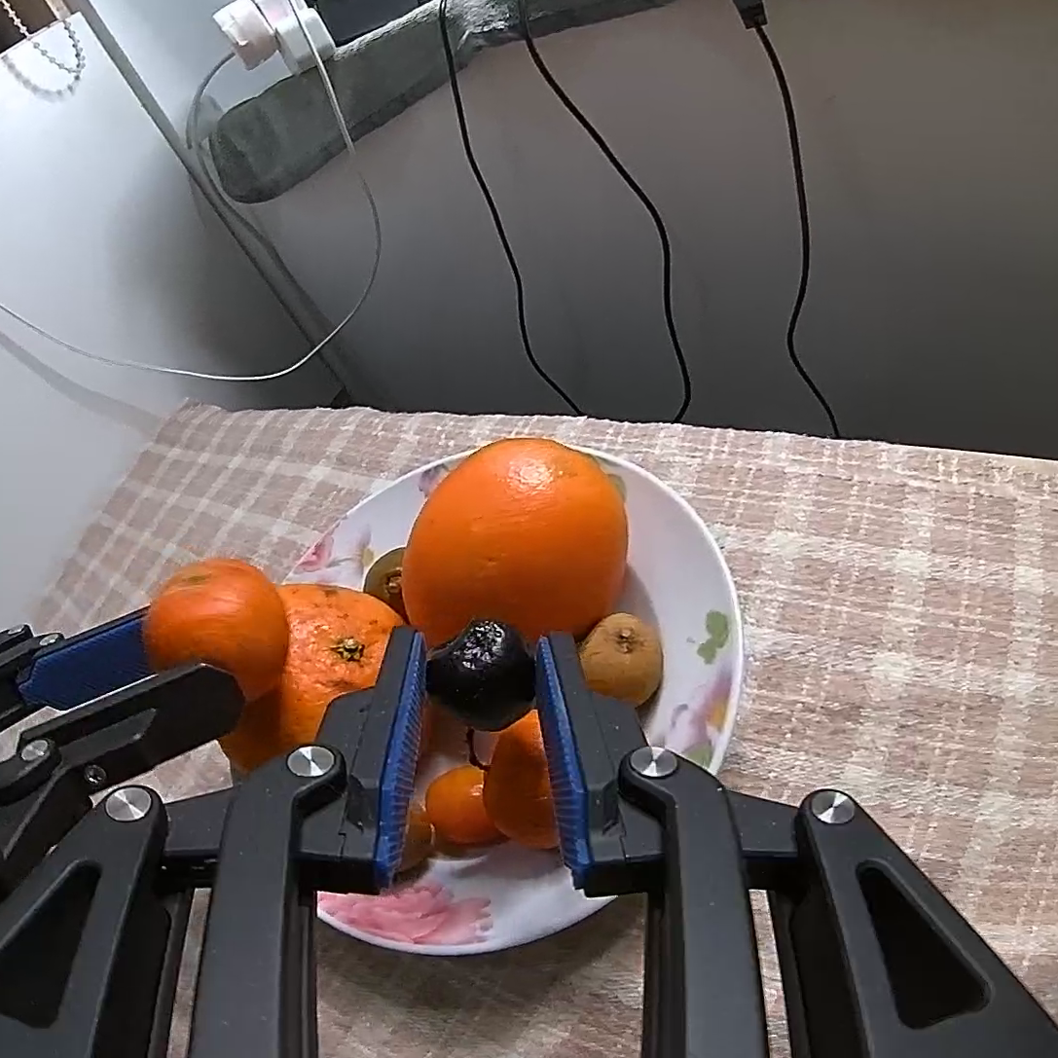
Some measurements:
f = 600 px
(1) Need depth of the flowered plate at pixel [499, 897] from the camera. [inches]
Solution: 5.2 in.
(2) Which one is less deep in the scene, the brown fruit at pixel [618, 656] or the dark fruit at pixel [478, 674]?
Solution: The dark fruit.
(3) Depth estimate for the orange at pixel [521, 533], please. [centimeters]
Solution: 15.6 cm.
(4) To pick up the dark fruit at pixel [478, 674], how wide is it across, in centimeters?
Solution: 2.1 cm.
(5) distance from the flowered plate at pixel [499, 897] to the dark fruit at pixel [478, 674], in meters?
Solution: 0.070 m.
